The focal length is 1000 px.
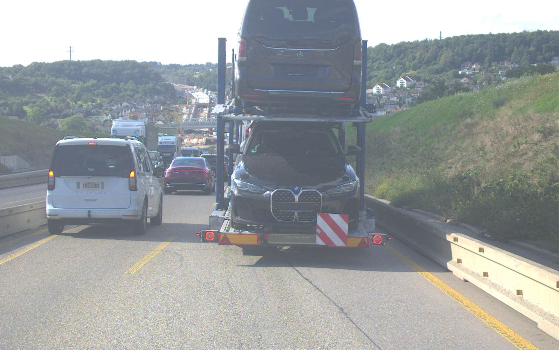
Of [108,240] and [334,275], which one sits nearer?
[334,275]

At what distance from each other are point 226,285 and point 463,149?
41.3 metres

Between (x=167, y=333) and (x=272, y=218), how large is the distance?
5.08m

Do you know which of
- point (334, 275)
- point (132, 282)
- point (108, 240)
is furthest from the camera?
point (108, 240)

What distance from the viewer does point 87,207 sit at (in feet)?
58.1

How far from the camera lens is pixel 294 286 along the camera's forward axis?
38.1 ft

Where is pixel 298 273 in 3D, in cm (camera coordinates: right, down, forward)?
(27, 131, 1293)

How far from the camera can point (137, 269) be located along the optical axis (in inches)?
520

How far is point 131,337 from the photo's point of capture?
827cm

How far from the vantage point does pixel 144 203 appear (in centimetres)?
1790

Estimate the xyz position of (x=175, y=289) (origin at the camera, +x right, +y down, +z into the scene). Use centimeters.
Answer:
(-114, 132, 1124)

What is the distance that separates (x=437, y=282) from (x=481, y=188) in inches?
546

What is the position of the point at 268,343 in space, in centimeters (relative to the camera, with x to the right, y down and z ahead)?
(-7, 139, 811)

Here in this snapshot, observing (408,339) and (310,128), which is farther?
(310,128)

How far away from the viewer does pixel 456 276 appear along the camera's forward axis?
1291 cm

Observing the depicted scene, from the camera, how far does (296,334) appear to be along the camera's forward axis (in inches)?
331

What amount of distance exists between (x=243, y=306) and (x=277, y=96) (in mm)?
4575

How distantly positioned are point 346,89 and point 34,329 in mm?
6545

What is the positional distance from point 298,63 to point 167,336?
6.28 meters

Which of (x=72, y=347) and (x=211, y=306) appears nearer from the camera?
(x=72, y=347)

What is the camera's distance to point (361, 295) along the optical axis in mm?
10801

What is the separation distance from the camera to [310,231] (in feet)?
49.3

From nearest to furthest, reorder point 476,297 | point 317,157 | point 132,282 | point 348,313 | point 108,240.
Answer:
point 348,313
point 476,297
point 132,282
point 317,157
point 108,240
